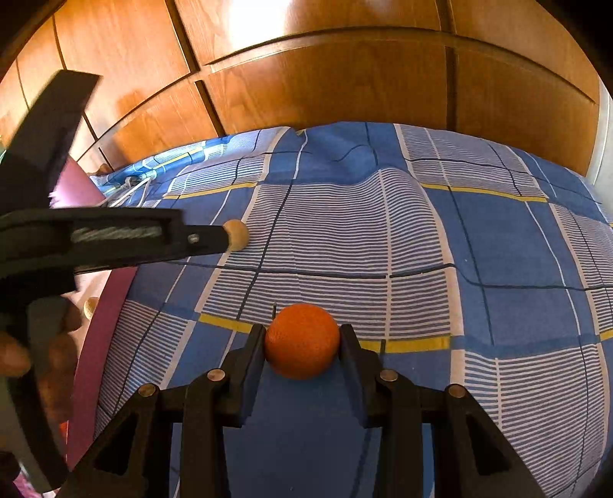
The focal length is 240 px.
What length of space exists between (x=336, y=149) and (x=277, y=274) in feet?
0.571

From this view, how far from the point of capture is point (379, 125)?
25.9 centimetres

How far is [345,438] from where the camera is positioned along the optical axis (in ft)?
0.302

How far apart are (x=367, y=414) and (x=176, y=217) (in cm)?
9.7

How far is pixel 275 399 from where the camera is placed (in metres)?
0.113

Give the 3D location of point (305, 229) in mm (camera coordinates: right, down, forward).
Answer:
(3, -30, 188)

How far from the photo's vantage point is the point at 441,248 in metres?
0.130

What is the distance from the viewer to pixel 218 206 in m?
0.246

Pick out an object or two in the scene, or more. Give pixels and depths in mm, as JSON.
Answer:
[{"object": "orange fruit", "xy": [302, 341], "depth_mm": 99}, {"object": "checked bedsheet", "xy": [421, 237], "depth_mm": 143}]

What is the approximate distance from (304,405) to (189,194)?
0.950 feet

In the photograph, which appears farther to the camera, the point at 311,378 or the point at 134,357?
the point at 134,357

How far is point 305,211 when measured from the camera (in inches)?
7.99

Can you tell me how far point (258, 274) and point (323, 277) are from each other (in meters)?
0.049

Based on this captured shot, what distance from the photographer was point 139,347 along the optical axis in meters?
0.148

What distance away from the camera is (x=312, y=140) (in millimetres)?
273

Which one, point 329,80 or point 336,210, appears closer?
point 336,210

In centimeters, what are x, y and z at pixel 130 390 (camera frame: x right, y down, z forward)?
(-12.9, 9.3, 12.4)

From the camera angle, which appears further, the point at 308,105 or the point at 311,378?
the point at 308,105
